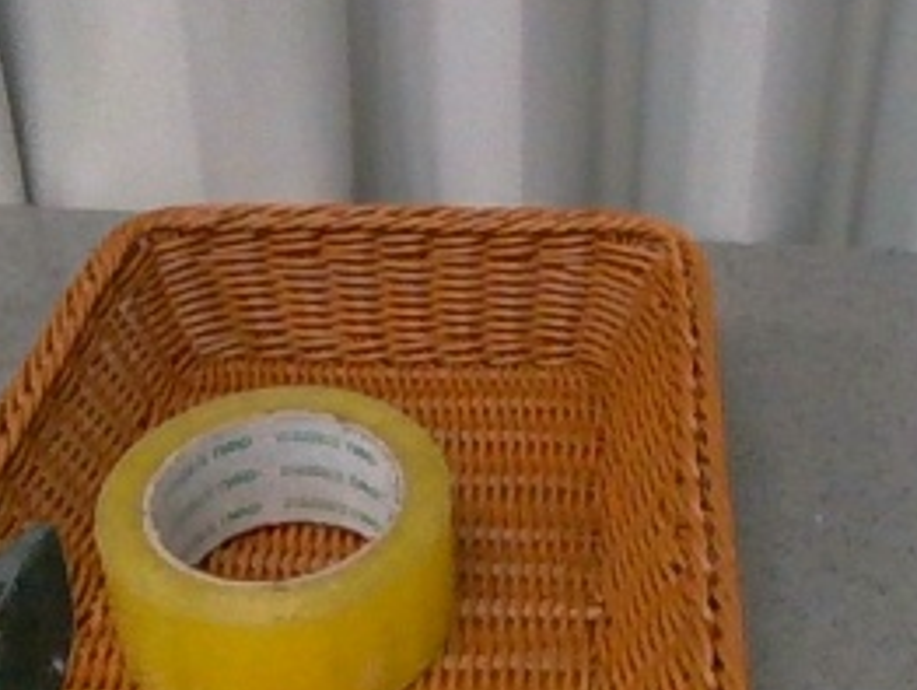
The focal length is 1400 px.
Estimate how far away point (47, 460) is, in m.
0.484
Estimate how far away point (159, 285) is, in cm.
58.6
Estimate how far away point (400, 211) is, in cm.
59.1
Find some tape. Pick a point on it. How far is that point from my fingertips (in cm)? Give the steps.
Where the fingertips would meet: pixel (611, 561), depth ≈ 10.0 cm
Tape: pixel (257, 660), depth ≈ 40.1 cm
Forward = object depth - fingertip depth = 40.1 - 10.0 = 30.1 cm
Right of the fingertips ≈ -7.8 cm
Down from the fingertips ≈ 9.6 cm
Distance = sqrt(forward^2 + right^2 + down^2) = sqrt(30.1^2 + (-7.8)^2 + 9.6^2) = 32.5 cm
